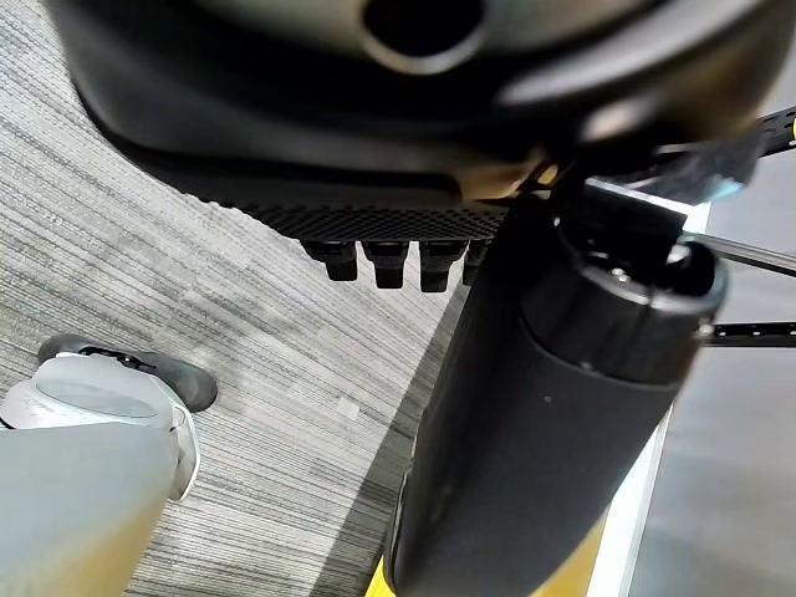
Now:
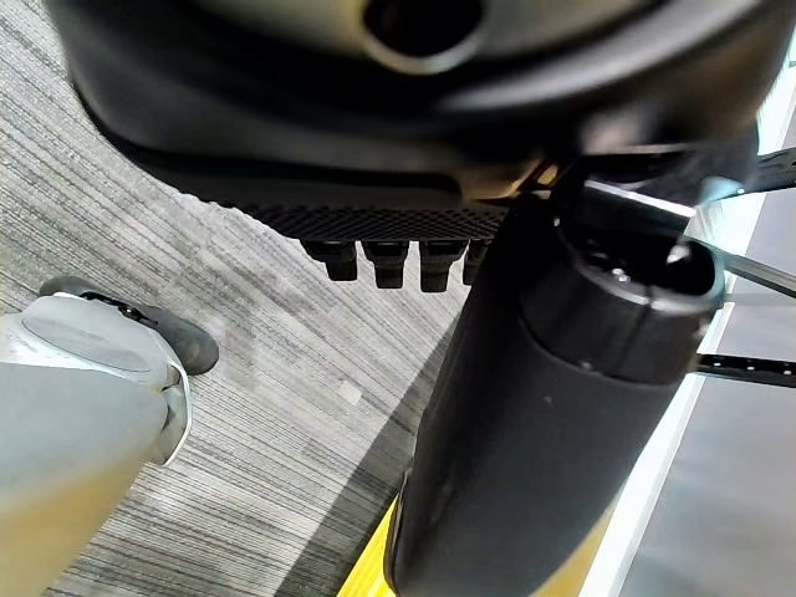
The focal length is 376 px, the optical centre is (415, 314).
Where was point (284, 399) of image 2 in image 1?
[285, 424]
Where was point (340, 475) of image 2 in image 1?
[349, 490]
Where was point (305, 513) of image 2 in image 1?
[320, 530]
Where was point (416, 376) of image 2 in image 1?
[409, 384]
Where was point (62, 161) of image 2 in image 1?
[45, 225]
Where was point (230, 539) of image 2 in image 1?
[251, 566]
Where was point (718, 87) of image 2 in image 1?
on the gripper
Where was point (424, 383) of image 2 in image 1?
[420, 391]
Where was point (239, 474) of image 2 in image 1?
[251, 502]
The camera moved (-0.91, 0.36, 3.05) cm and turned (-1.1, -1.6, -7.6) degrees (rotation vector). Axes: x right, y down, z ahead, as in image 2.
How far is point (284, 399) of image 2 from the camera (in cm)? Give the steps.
Same point in image 1: (285, 424)
Lens distortion: small
Corrected for the turn = (285, 424) rotated by (1.1, 1.6, 7.6) degrees = (285, 398)
Disparity in x = 285 - 284 = 1 px, too small to triangulate
Estimated depth ~ 59.4 cm
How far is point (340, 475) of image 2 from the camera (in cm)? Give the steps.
Same point in image 1: (349, 490)
Lens distortion: small
Corrected for the turn = (349, 490) rotated by (1.1, 1.6, 7.6) degrees = (338, 471)
Disparity in y = 471 - 475 = -4 px, too small to triangulate
Estimated depth ~ 66.2 cm
